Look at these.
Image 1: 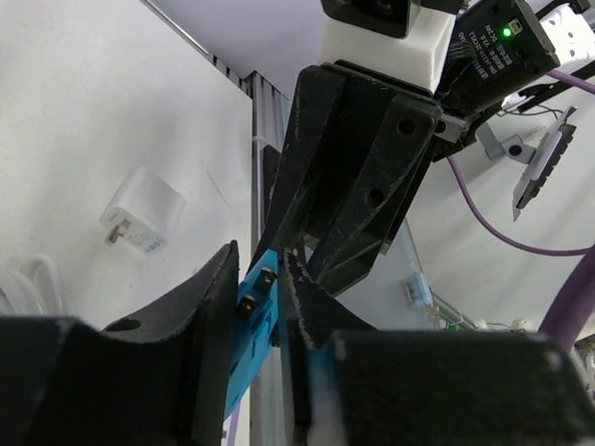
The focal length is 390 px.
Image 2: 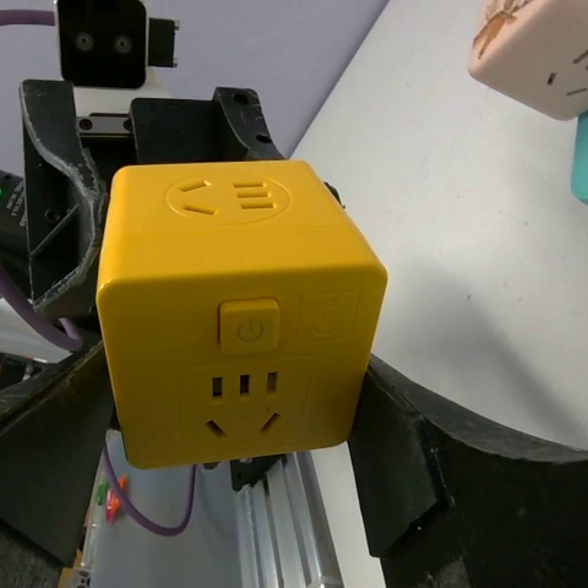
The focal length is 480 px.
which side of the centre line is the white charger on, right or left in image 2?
Right.
